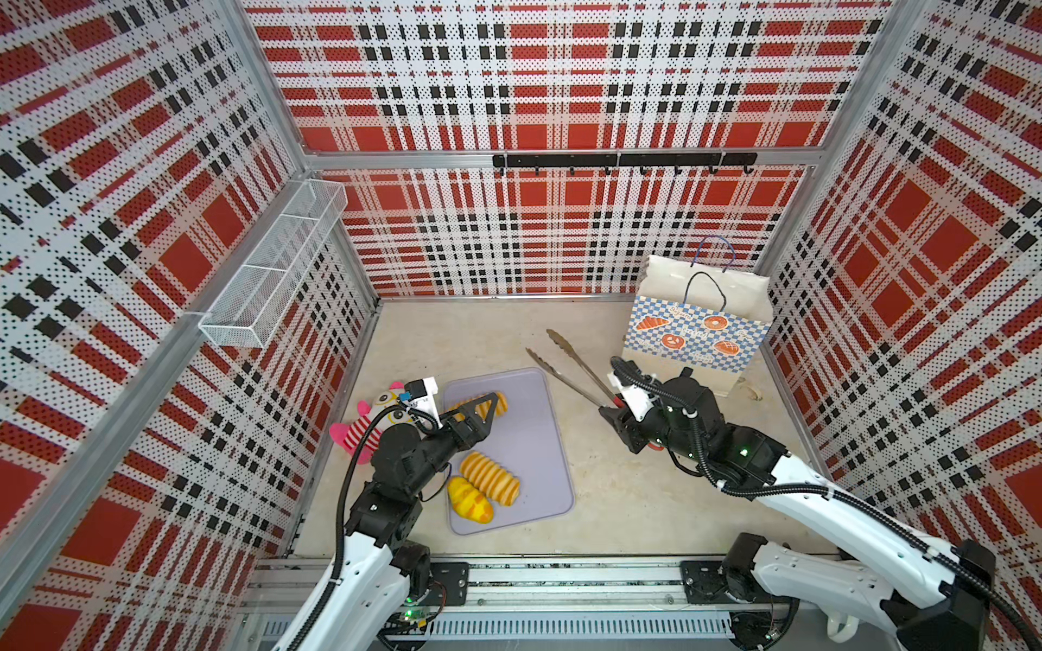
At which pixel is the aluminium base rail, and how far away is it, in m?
(514, 604), 0.739 m
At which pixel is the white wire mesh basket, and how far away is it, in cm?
(247, 313), 69.2 cm
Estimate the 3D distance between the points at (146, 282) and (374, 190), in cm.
53.1
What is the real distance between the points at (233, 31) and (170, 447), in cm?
72.4
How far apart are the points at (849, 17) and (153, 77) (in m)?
1.158
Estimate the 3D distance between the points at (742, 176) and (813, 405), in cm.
59.4
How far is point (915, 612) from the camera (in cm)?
42.3
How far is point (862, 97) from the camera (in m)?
0.804
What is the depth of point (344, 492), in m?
0.599
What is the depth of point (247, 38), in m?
0.723
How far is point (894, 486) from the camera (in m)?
0.763
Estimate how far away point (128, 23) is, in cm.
54.8
